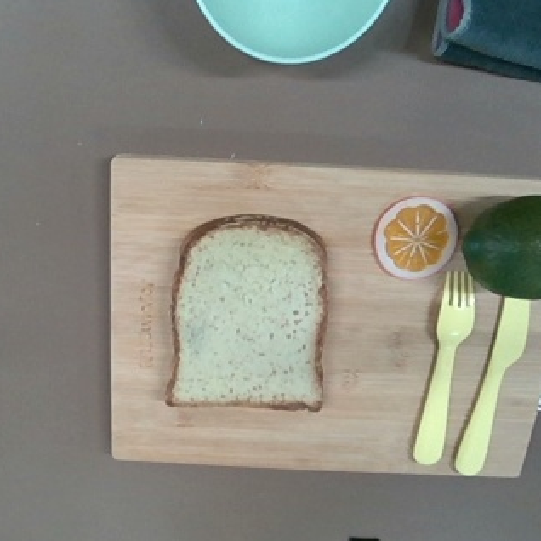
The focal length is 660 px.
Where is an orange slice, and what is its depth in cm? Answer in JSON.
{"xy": [415, 230], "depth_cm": 44.7}
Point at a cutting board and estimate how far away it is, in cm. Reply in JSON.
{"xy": [381, 315], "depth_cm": 47.4}
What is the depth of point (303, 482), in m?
0.55
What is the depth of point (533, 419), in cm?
50.6
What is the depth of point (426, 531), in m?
0.56
